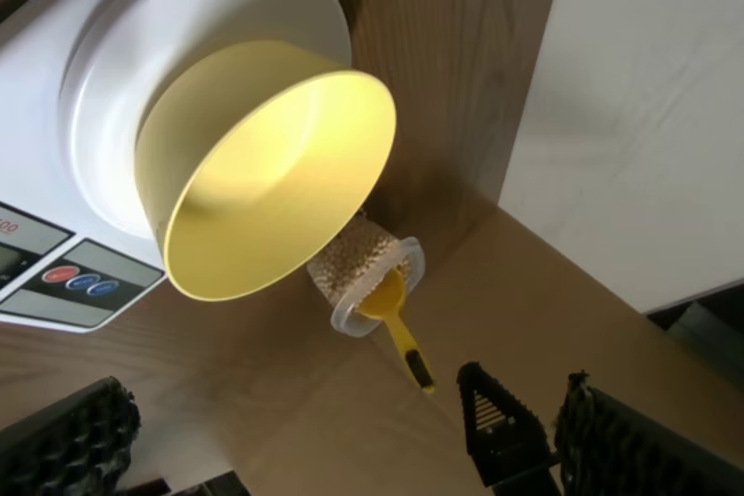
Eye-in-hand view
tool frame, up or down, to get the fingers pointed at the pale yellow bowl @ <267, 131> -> You'd move up.
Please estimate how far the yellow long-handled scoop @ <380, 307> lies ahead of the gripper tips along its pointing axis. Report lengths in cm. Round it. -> 34 cm or so.
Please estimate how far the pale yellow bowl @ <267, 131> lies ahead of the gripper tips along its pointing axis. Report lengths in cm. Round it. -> 15 cm or so.
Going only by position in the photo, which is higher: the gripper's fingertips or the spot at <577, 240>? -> The spot at <577, 240> is higher in the photo.
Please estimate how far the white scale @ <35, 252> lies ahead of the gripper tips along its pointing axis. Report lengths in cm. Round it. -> 11 cm or so.
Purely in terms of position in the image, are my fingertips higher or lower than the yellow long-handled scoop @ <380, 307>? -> The fingertips are lower in the image.
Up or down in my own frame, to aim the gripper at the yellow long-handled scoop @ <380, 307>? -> Move down.
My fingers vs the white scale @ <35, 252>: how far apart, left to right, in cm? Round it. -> I'd say 14 cm left.
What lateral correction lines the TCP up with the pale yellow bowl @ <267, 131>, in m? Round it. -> That's 0.04 m left.
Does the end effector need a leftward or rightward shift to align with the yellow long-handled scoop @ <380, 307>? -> I'm going with right.
